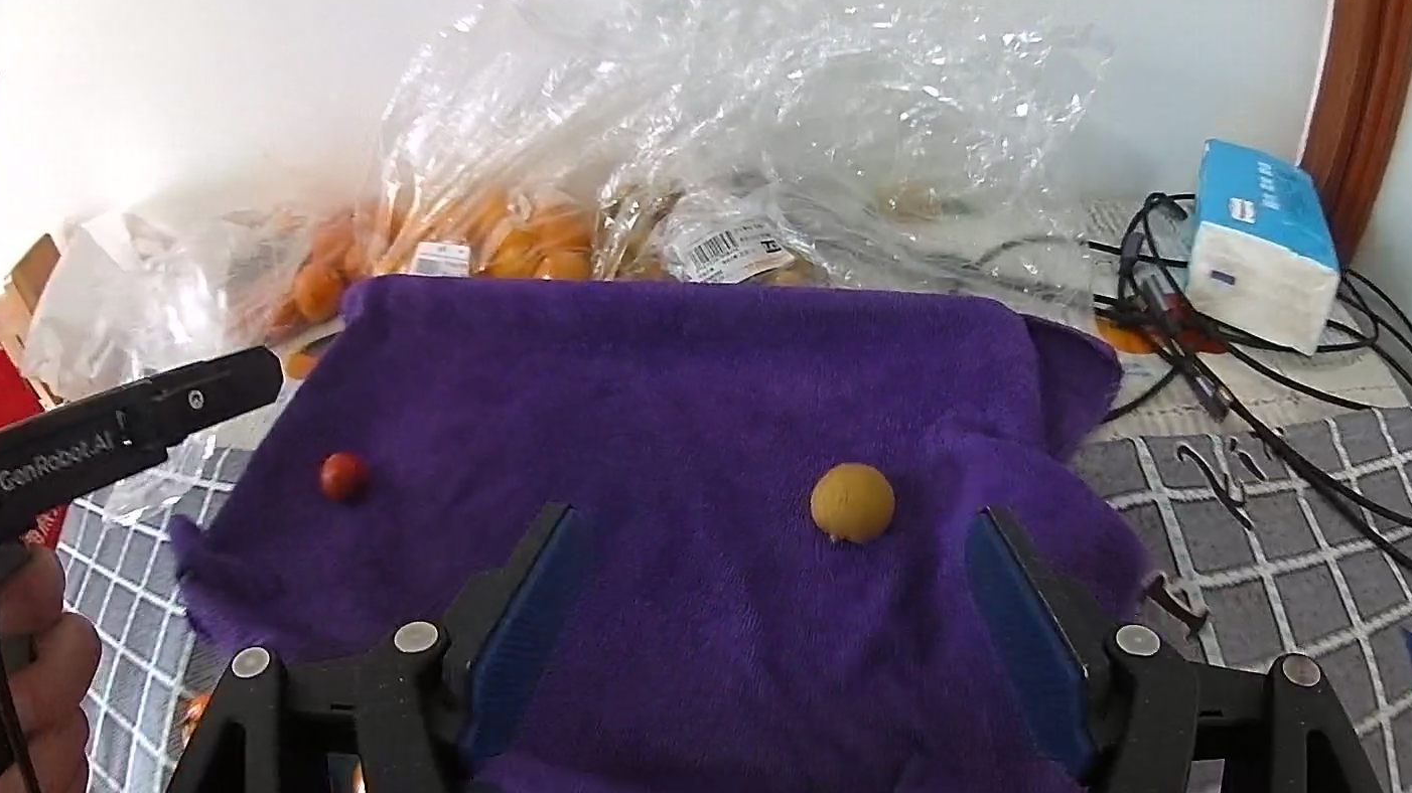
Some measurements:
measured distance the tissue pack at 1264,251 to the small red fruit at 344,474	0.453 metres
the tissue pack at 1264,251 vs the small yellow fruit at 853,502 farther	The tissue pack
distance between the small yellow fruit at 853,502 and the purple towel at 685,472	0.072 metres
